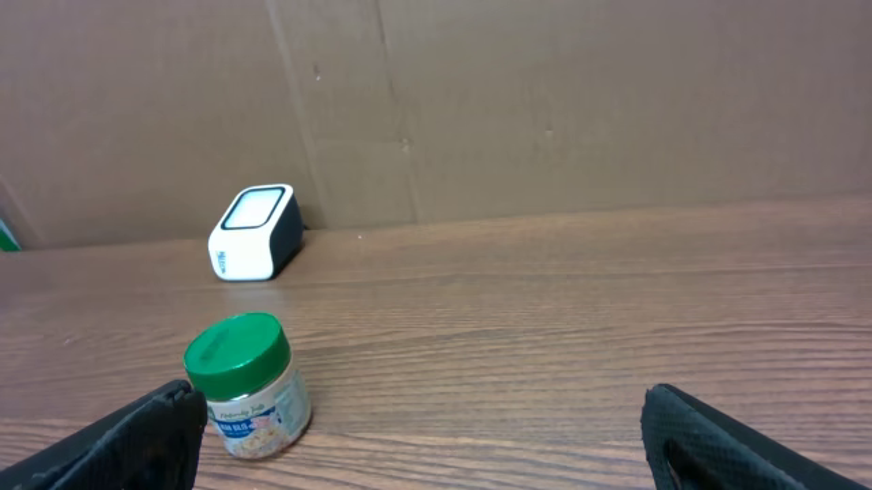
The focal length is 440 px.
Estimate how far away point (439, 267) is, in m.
0.53
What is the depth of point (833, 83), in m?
0.49
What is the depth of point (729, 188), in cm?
55.9
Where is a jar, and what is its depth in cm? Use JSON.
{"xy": [243, 373], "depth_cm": 27.8}
